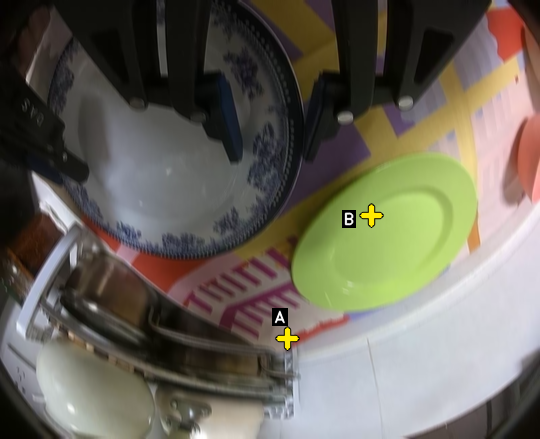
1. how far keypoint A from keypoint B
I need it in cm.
25.7
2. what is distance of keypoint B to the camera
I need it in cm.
16.7
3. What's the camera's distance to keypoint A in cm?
30.0
